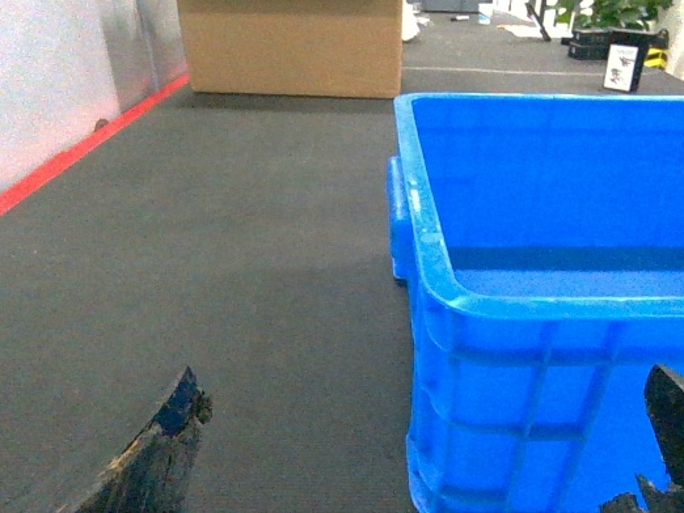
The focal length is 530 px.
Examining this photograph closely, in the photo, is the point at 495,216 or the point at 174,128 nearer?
the point at 495,216

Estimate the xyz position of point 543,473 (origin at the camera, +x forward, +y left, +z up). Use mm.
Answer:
(257, -101, -109)

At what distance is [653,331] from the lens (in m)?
0.206

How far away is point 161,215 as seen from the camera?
0.663m

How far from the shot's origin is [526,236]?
537 mm

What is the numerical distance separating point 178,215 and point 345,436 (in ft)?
1.331

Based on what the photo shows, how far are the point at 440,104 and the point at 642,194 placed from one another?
0.225 metres

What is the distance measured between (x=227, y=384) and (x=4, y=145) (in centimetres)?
57.2

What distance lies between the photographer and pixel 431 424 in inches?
10.60

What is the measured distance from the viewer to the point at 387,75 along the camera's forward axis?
109.9cm

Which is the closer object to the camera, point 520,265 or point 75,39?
point 520,265

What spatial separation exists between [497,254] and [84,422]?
1.277ft

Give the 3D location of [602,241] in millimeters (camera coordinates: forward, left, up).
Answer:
(536, -272, 16)

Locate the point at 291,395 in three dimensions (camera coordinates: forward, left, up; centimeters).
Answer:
(38.6, 3.6, -10.1)

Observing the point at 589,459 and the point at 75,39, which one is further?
the point at 75,39

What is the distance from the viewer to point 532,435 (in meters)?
0.243

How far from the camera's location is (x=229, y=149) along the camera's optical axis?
0.872m

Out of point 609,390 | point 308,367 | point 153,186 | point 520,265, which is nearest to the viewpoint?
point 609,390

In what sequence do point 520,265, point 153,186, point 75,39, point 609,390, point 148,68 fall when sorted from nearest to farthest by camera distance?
point 609,390 < point 520,265 < point 153,186 < point 75,39 < point 148,68

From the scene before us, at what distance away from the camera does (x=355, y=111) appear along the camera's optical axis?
1045 mm

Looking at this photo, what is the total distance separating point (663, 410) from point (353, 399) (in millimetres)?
300

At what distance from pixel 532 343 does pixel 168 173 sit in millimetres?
681

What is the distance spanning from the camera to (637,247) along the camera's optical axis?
0.534 meters
